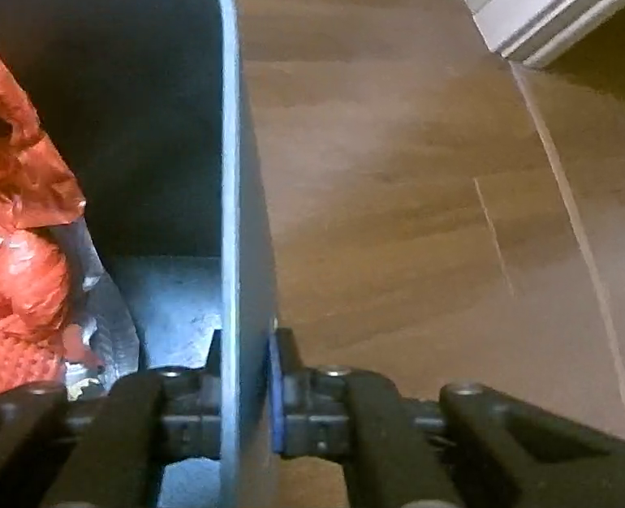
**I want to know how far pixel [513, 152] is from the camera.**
It's 72.3 cm away.

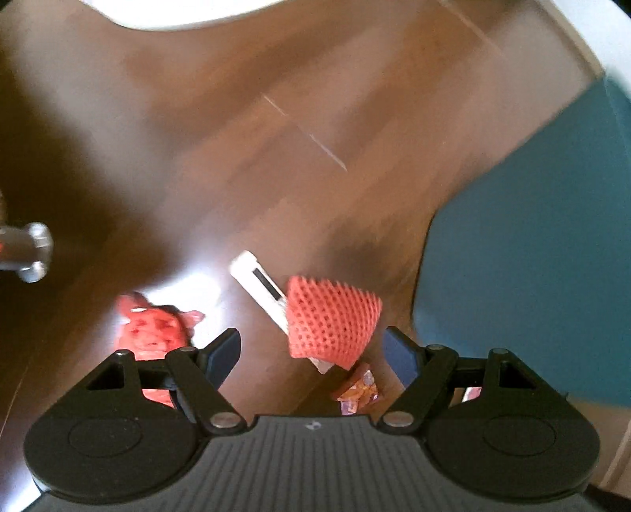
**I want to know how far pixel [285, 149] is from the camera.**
It's 34.3 cm away.

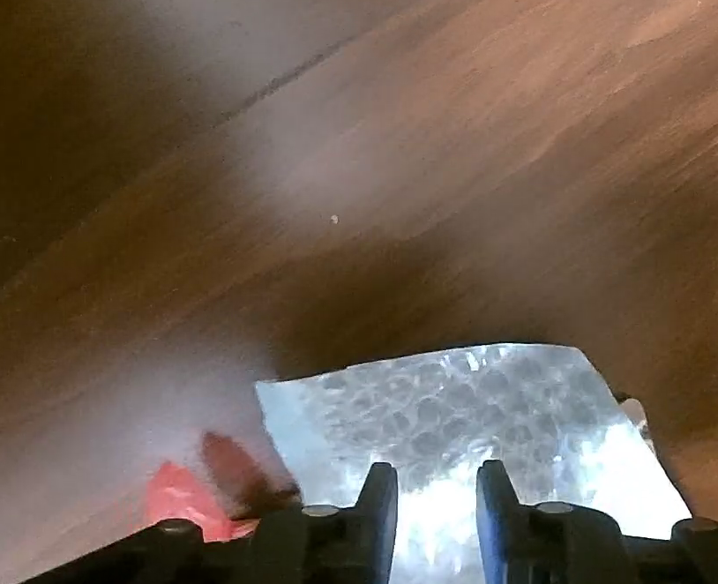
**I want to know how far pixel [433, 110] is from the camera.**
It's 18.0 cm away.

